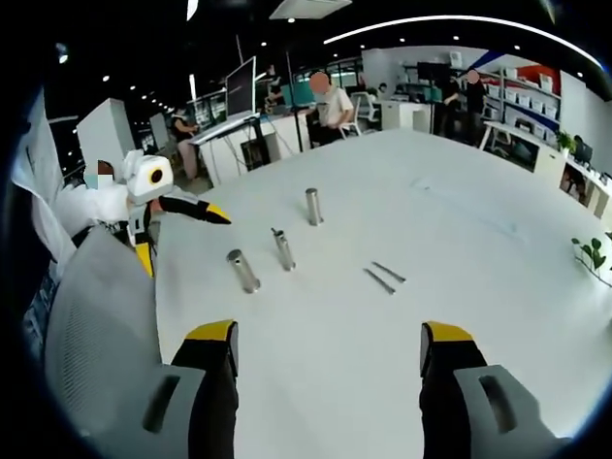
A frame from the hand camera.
Question: What's the camera depth reading for the spot at pixel (x=293, y=71) in m?
Answer: 1.458

Question: What's the camera depth reading for the loose cotter pins seen at (x=382, y=282) in m?
Answer: 0.241

Question: What's the camera depth reading for the spot at pixel (x=402, y=218) in m?
Answer: 0.334

